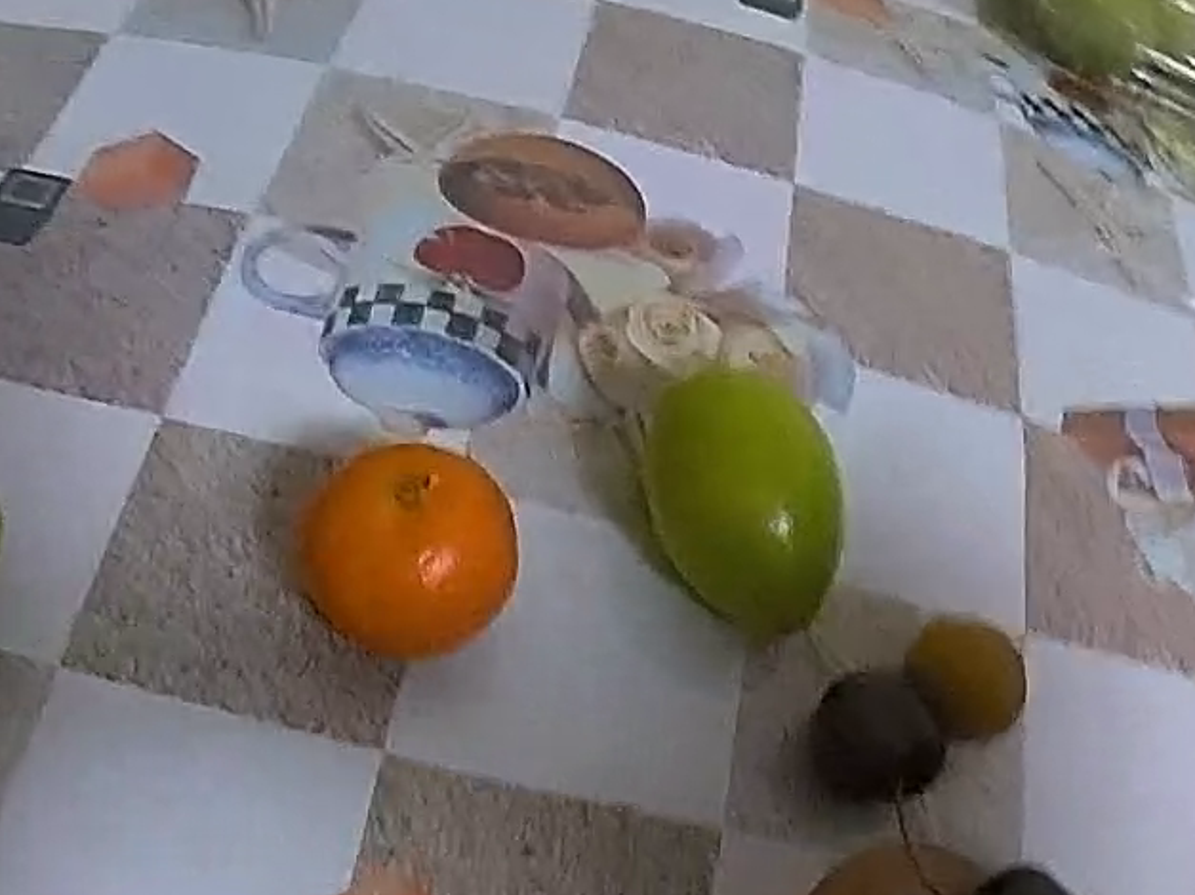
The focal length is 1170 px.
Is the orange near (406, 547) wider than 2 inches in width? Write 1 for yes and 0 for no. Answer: 0
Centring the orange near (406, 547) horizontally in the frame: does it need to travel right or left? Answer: right
